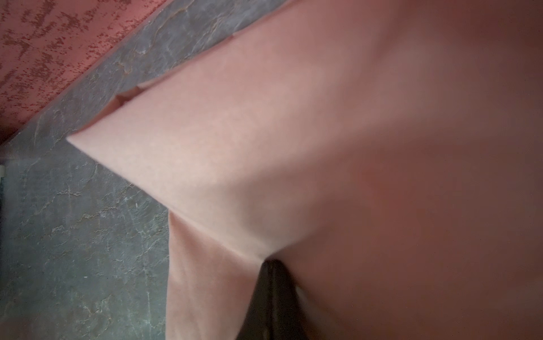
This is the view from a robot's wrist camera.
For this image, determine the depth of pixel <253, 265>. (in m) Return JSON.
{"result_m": 0.103}
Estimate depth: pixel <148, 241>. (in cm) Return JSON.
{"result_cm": 15.7}
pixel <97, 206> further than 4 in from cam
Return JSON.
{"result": true}
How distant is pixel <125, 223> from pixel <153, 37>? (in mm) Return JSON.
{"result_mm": 160}
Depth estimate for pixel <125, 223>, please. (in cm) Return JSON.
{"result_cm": 17.3}
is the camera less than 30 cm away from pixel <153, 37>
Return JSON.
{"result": true}
